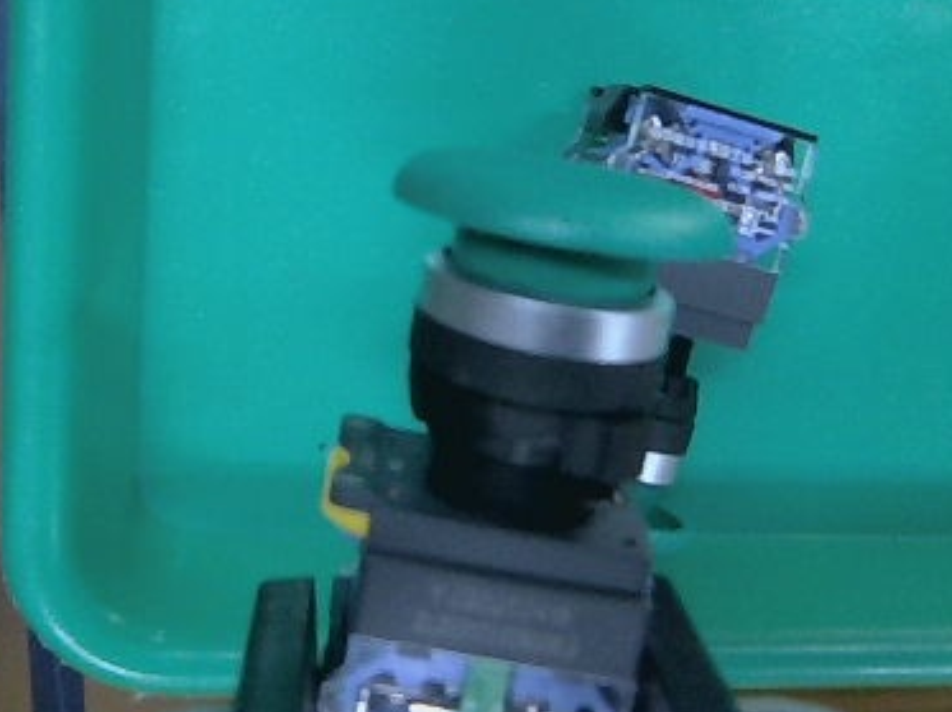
Query: Which way is the held green button @ (x=534, y=373) from the hand, and how far along each of the hand's axes, in inches? No need to be exact. Reply in plain English.
Result: 0 inches to the right, 2 inches up and 1 inch back from the fingertips.
